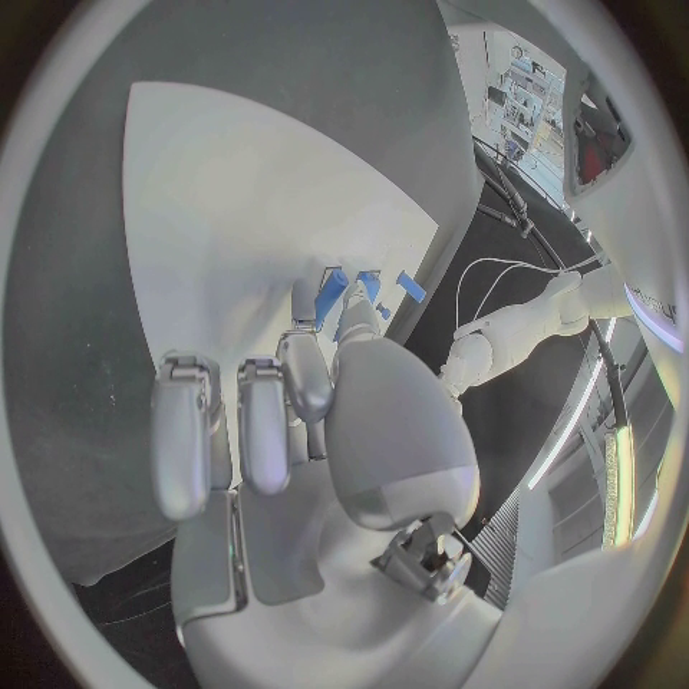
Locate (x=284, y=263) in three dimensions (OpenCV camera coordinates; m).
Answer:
(-0.035, -0.042, 0.119)

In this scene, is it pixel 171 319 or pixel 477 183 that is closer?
pixel 171 319

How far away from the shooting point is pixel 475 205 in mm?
468

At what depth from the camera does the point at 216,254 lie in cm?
8.2

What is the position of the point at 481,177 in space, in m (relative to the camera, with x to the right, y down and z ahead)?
(0.451, -0.419, 0.420)

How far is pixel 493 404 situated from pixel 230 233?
115.1cm

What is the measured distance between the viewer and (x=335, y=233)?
136 mm

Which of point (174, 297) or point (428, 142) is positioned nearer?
point (174, 297)

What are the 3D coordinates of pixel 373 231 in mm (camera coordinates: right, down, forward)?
(34, -85, 170)

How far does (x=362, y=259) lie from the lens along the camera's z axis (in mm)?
181

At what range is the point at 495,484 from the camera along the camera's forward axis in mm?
779

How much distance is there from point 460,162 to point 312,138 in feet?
0.98

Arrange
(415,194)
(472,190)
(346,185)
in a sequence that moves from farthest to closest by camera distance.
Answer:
(472,190) → (415,194) → (346,185)

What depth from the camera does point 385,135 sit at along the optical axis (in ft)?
0.36

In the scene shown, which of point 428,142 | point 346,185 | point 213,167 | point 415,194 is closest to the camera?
point 213,167

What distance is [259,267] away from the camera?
0.348 feet

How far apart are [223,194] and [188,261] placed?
0.03 metres

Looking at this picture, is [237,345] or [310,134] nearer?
[310,134]

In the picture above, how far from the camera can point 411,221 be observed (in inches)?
8.37

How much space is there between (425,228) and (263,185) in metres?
0.26

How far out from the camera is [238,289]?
0.339ft

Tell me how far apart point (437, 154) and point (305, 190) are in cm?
19.0

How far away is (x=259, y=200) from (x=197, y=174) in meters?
0.03
